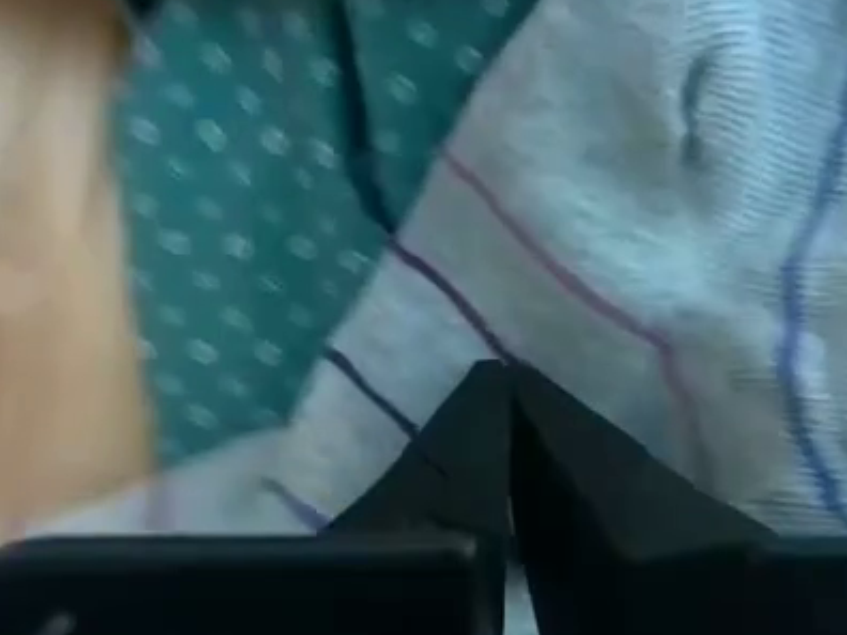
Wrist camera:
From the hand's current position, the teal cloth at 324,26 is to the left.
